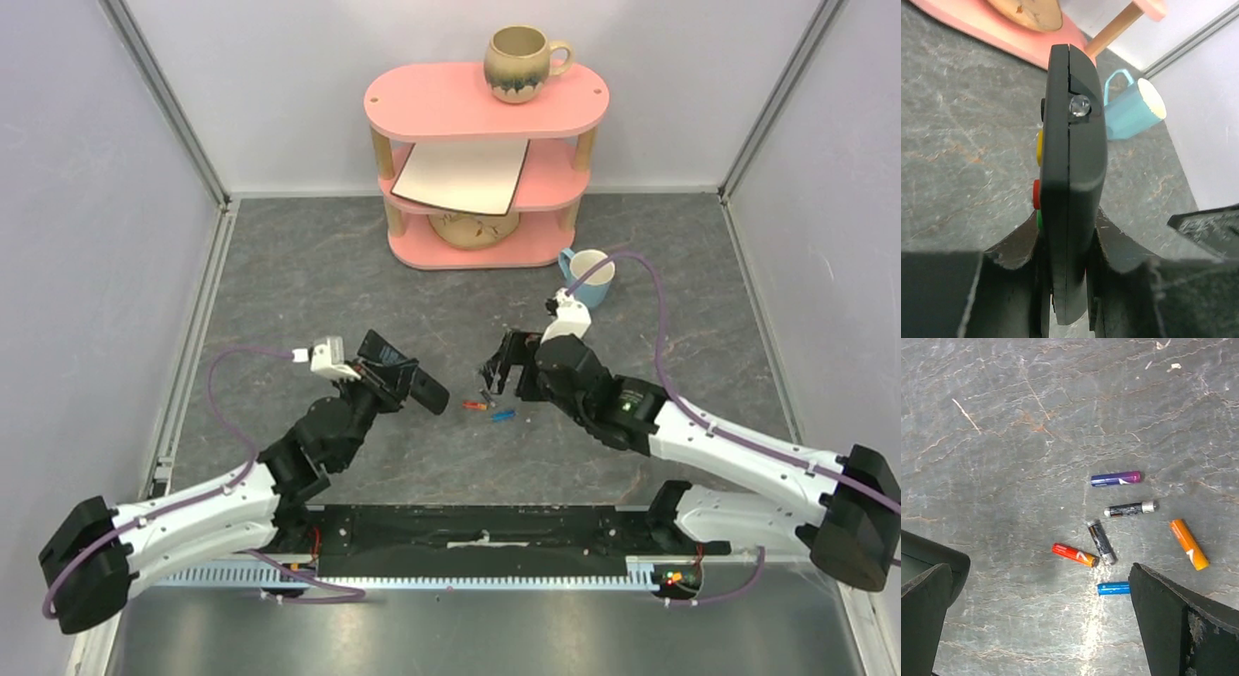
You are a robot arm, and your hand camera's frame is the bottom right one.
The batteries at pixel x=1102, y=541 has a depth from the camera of 28.2 centimetres.
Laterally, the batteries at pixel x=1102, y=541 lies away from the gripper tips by 5.5 centimetres to the right.
